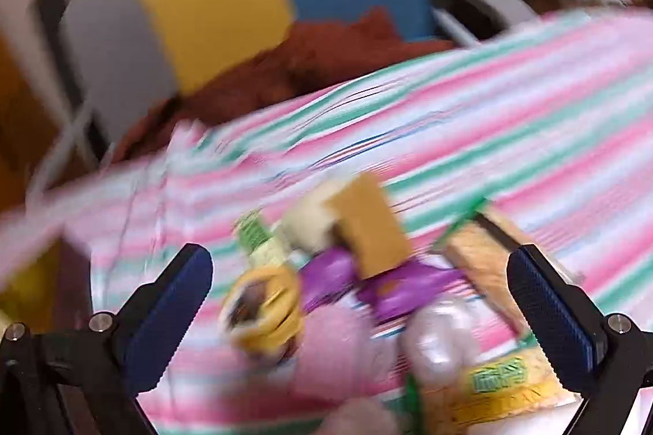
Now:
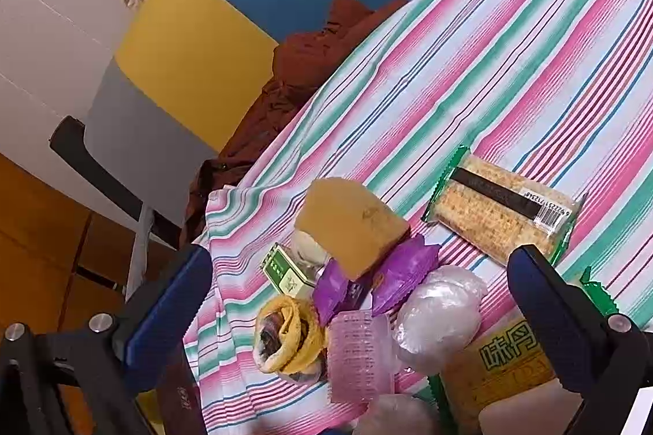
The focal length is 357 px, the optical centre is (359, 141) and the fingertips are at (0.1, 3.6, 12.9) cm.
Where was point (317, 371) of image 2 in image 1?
[282, 351]
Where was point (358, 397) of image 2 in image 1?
[324, 393]
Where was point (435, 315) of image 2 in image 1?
[430, 332]
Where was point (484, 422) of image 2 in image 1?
out of view
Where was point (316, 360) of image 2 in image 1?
[287, 341]
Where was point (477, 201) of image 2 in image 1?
[491, 247]
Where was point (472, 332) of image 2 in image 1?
[463, 357]
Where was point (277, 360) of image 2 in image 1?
[252, 330]
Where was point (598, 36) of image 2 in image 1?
[619, 159]
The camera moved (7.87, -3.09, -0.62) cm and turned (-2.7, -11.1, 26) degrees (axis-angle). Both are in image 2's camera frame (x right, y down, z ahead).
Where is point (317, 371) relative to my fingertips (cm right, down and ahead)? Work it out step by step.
Same point in image 1: (282, 351)
Lens distortion: too large to triangulate
Depth by eye ≈ 21.1 cm
Right of the camera ≈ -2.9 cm
Down from the camera ≈ 16.1 cm
Offset = (right, down, depth) - fingertips = (-2.9, 16.1, 21.1) - (0.1, 3.6, 12.9) = (-3.0, 12.5, 8.2) cm
Would the fingertips close on that exact spot? no
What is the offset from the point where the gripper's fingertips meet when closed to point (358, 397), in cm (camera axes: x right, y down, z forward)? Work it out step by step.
Same point in image 1: (324, 393)
Lens distortion: too large to triangulate
Depth by eye ≈ 17.8 cm
Right of the camera ≈ -0.1 cm
Down from the camera ≈ 15.8 cm
Offset = (right, down, depth) - fingertips = (-0.1, 15.8, 17.8) - (0.1, 3.6, 12.9) = (-0.2, 12.2, 4.9) cm
Would the fingertips close on that exact spot? no
